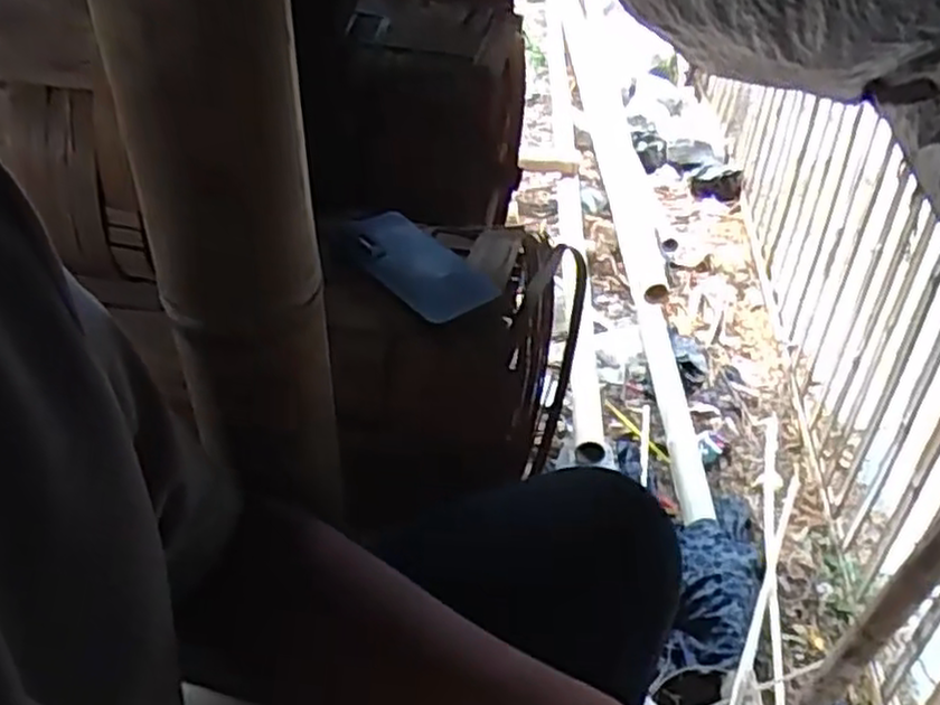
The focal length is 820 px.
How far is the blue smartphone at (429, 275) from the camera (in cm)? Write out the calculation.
Edge pixels: (347, 221), (473, 310)
True size across the view ≈ 13.1 cm
Size in the image = √((473 − 347)² + (310 − 221)²) = 154 px
Distance from the camera = focal length × true size / size in the image = 820 × 13.1 / 154 = 69.8 cm
